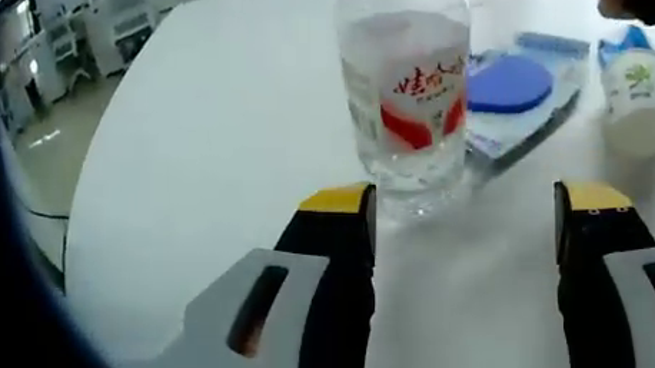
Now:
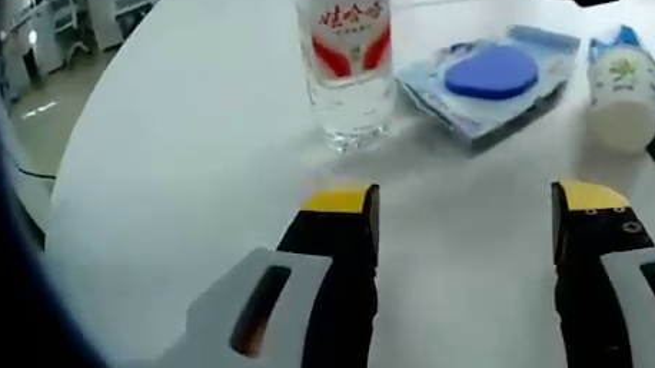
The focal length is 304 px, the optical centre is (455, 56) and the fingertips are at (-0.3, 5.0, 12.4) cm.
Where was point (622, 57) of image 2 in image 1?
[637, 63]
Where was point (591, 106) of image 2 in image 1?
[607, 115]
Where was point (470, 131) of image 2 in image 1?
[491, 150]
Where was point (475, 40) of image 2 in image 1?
[484, 52]
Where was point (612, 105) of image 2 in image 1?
[630, 113]
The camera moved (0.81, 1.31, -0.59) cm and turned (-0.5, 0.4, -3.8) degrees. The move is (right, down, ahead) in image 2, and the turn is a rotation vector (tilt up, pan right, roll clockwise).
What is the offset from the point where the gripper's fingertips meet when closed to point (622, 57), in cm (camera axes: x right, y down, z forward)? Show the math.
Same point in image 1: (637, 63)
Lens distortion: too large to triangulate
Depth by eye ≈ 23.1 cm
Right of the camera ≈ 14.3 cm
Down from the camera ≈ 0.1 cm
Offset = (right, down, depth) − fingertips = (14.3, 0.1, 23.1) − (-0.3, 5.0, 12.4) = (14.6, -4.9, 10.7) cm
If I closed now, would that point be between the fingertips? no
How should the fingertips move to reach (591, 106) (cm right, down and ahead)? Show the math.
Same point in image 1: (607, 115)
Lens distortion: too large to triangulate
Depth by eye ≈ 22.2 cm
Right of the camera ≈ 10.8 cm
Down from the camera ≈ 3.9 cm
Offset = (right, down, depth) − fingertips = (10.8, 3.9, 22.2) − (-0.3, 5.0, 12.4) = (11.1, -1.1, 9.8) cm
If I closed now, would that point be between the fingertips? no
